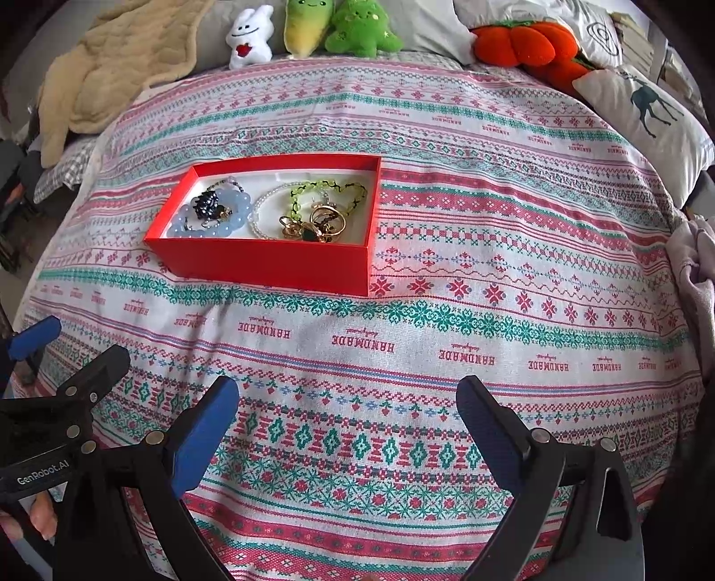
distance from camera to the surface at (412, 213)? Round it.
Approx. 0.23 m.
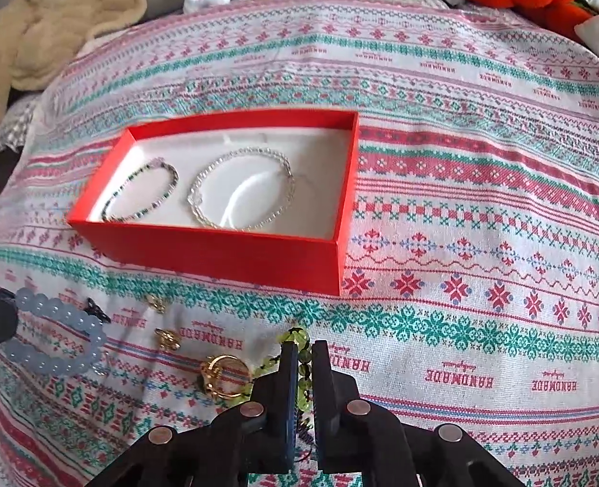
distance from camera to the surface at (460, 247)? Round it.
Approx. 0.16 m.
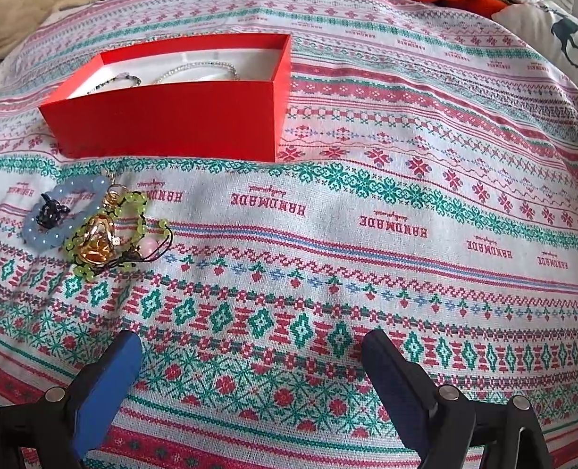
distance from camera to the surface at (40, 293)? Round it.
Approx. 0.12 m.
